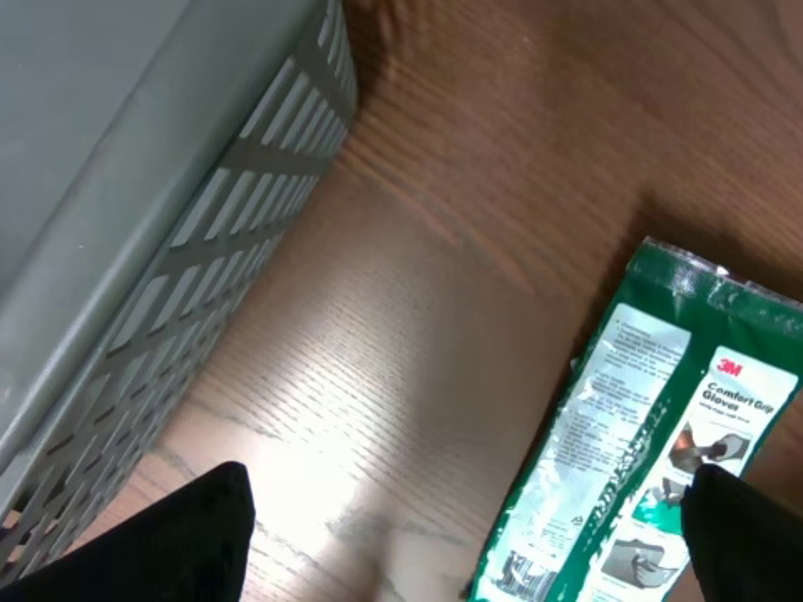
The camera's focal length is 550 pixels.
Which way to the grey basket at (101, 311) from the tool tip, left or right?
Left.

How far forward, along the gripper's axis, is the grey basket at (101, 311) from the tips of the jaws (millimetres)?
30 millimetres.

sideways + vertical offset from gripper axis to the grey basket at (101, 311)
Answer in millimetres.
Left 76 millimetres and up 20 millimetres.

